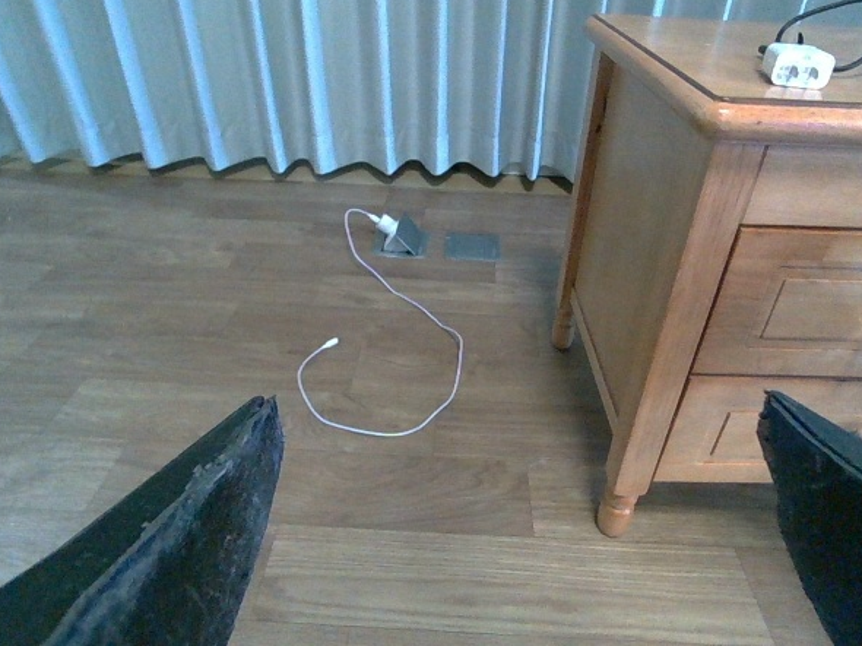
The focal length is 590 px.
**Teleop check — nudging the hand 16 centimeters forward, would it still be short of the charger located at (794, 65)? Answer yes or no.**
yes

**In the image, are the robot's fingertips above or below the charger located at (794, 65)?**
below

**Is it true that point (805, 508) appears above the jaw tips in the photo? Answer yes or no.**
no

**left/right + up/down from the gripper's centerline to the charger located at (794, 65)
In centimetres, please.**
right: 23.4 centimeters, up: 1.1 centimeters

